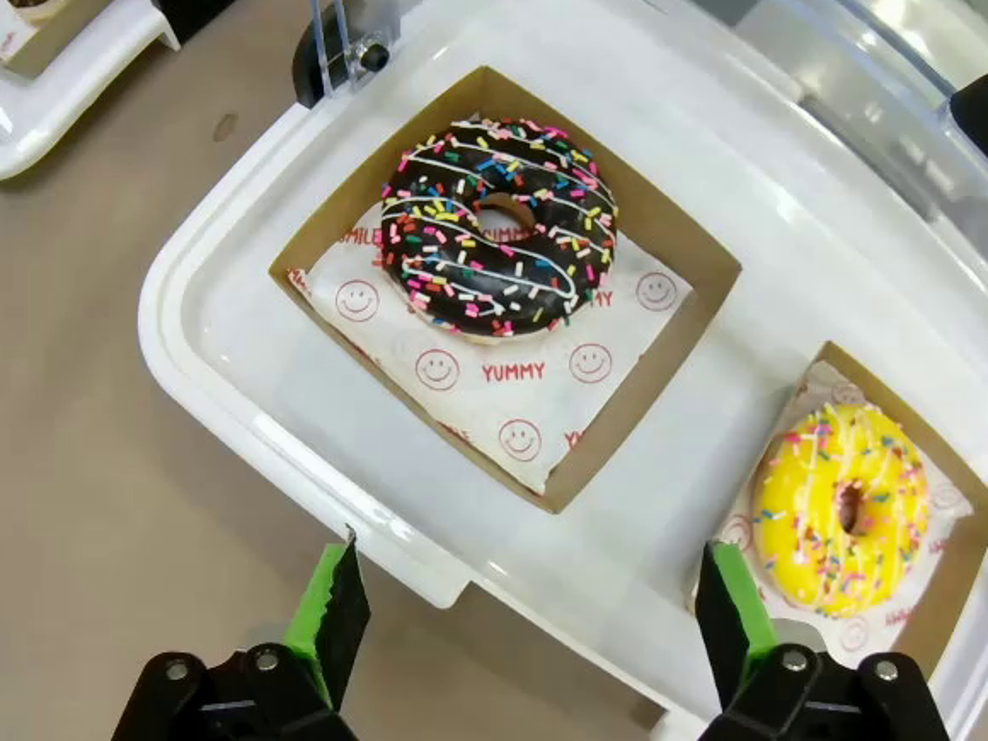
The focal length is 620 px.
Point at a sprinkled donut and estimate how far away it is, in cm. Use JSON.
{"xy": [477, 287], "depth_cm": 21.7}
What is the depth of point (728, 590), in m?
0.123
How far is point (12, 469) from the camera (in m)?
0.221
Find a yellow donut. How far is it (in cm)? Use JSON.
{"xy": [842, 510], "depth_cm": 24.2}
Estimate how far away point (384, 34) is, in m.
0.225
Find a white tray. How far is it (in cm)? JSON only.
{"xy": [845, 266], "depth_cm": 28.5}
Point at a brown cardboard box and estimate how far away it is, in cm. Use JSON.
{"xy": [651, 218], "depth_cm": 25.3}
